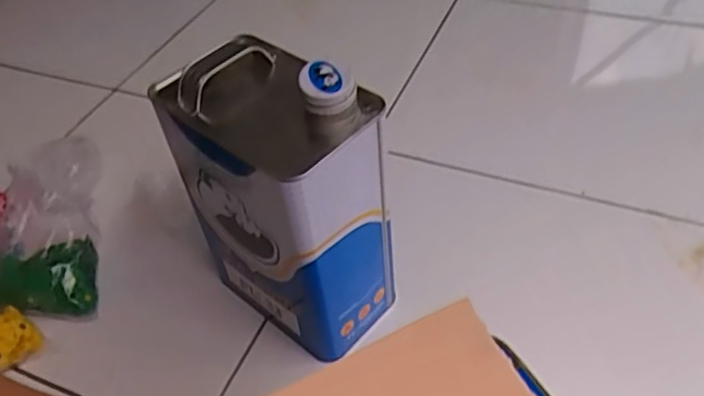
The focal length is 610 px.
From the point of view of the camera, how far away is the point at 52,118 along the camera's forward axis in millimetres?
909

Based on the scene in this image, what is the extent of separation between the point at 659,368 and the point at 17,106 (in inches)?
36.00

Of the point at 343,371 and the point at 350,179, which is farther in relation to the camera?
the point at 350,179

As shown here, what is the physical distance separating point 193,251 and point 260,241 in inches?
7.24

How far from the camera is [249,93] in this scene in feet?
1.58

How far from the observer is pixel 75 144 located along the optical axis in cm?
71.4

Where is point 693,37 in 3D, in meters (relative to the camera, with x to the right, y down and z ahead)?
(0.835, -0.393, 1.488)

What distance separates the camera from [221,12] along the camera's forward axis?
0.99 meters

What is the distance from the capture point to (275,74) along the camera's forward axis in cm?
48.0

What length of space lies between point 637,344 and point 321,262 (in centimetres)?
29.9

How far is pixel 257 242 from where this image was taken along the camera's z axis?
1.584 ft

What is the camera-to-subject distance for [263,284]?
21.15 inches

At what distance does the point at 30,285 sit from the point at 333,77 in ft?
1.25

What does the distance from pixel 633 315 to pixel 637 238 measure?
8.1cm

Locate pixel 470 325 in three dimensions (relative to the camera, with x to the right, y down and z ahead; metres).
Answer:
(0.057, 0.061, 0.291)

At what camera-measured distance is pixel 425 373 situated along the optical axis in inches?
11.11

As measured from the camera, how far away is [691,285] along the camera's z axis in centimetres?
57.4

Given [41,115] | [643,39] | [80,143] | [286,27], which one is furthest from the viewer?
[643,39]

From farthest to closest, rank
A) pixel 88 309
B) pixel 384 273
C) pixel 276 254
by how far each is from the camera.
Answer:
1. pixel 88 309
2. pixel 384 273
3. pixel 276 254

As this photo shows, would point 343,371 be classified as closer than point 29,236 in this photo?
Yes

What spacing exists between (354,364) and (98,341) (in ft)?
1.32

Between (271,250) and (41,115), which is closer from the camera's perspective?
(271,250)

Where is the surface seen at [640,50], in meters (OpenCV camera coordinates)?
(0.728, -0.373, 1.533)
